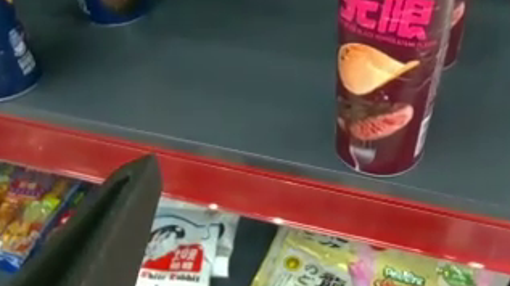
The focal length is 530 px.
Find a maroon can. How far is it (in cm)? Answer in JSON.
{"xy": [394, 39], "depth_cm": 29.2}
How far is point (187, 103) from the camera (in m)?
0.435
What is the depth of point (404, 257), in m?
0.632
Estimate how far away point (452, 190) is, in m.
0.365
